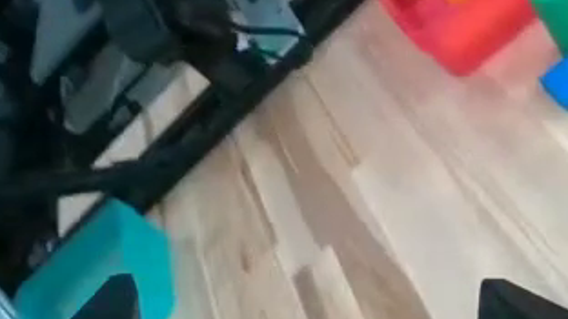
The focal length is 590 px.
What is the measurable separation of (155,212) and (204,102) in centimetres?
13.7

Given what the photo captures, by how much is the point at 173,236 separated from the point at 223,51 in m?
0.199

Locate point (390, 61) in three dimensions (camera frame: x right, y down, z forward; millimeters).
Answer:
(96, -87, 531)

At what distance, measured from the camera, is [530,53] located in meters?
0.428

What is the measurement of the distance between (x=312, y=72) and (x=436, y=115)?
178mm

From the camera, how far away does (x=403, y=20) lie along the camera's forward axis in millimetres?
457

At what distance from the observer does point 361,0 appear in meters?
0.607

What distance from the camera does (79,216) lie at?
0.803 meters

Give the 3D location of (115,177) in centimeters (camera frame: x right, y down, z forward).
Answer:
(-18.1, 2.1, 65.4)

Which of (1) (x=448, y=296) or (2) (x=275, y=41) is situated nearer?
(1) (x=448, y=296)

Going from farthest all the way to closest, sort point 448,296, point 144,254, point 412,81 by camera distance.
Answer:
point 144,254 > point 412,81 > point 448,296

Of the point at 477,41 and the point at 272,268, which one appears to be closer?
the point at 477,41

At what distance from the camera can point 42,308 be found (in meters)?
0.658

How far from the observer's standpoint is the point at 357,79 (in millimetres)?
552

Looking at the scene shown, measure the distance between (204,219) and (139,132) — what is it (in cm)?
25.5

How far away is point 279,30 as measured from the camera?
0.632 metres

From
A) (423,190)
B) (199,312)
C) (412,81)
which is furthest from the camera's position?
(199,312)

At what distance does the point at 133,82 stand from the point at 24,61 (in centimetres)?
55.4

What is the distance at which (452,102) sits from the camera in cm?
45.7

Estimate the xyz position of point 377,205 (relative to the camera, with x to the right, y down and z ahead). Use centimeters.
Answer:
(7.4, 3.6, 45.8)

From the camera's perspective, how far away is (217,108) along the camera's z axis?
66.4 centimetres

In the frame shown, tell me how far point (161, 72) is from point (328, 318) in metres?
2.547

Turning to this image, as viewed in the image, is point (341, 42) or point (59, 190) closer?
point (341, 42)
